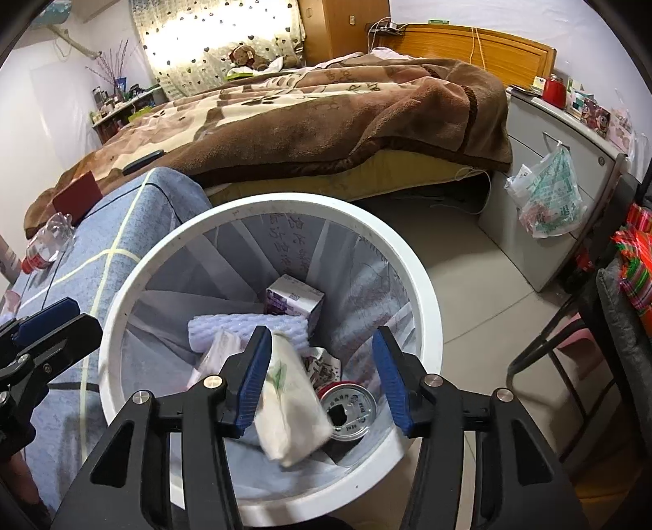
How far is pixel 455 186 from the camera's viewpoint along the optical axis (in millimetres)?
912

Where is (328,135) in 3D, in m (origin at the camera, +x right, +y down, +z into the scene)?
(0.008, -0.295, 0.525)

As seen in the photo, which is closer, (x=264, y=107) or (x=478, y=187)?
(x=264, y=107)

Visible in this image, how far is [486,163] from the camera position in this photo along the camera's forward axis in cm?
62.5

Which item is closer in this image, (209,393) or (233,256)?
(209,393)

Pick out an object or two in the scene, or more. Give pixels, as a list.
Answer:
- paper bag [290, 409]

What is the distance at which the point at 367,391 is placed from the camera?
175 mm

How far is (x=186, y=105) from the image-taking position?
1.023 m

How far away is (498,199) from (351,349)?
79.4cm

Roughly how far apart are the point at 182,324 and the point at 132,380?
0.275ft

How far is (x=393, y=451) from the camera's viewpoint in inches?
3.30

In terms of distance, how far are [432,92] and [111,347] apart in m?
0.772

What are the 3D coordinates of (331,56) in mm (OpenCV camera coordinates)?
(54, -1536, 1401)

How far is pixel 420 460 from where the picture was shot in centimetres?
4.8

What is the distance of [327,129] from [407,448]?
588mm

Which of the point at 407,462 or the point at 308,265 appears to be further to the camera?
the point at 407,462

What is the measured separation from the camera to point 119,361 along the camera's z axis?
130mm

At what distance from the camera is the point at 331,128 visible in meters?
0.525
